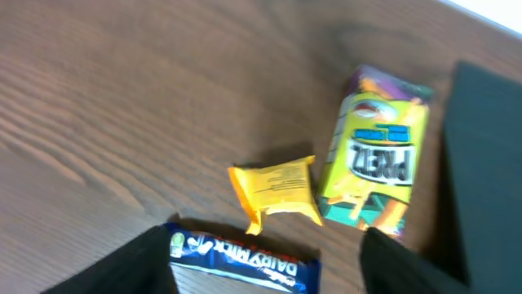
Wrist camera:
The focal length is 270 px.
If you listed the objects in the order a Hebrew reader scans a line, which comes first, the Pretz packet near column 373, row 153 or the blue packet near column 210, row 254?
the Pretz packet
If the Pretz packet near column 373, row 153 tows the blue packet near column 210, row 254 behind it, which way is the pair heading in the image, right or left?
right
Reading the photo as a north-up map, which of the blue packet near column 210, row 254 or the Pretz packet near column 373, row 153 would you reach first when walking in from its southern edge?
the blue packet
